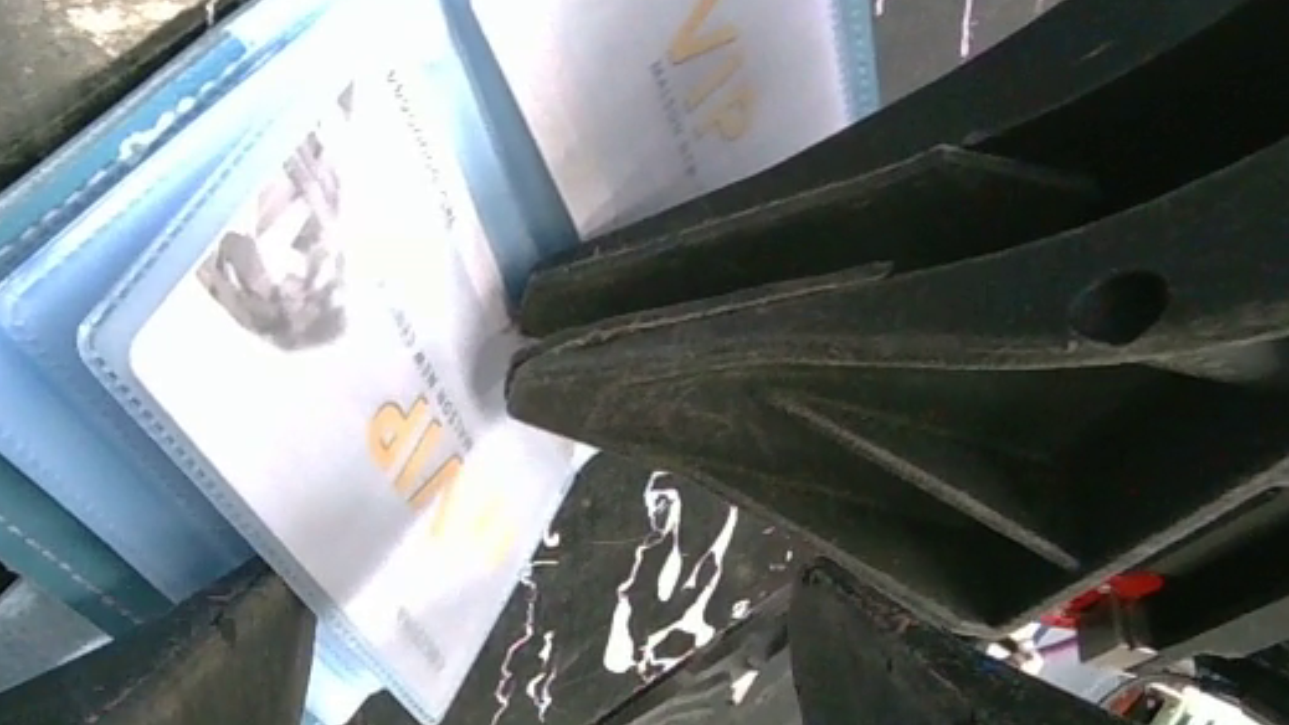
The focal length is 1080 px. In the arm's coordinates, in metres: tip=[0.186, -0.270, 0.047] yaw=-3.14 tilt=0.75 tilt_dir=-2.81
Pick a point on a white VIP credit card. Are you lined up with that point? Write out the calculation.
White VIP credit card: pixel (651, 1)
Spot straight below the gripper: (458, 503)
Error right in the image ≈ 0.039 m
Error up in the image ≈ 0.066 m
Image right, in the arm's axes = (cos(yaw), sin(yaw)) = (cos(-3.14), sin(-3.14)) = (-1.000, -0.002)
Image up, in the arm's axes = (-sin(yaw), cos(yaw)) = (0.002, -1.000)
Move = error right × image right + error up × image up = 0.039 × (-1.000, -0.002) + 0.066 × (0.002, -1.000) = (-0.039, -0.066) m
New position = tip + move = (0.186, -0.270) + (-0.039, -0.066) = (0.147, -0.336) m
Distance to move = √((-0.039)² + (-0.066)²) = 0.077 m
Lined up (within 0.02 m)? 0.077 ≥ 0.02, so no
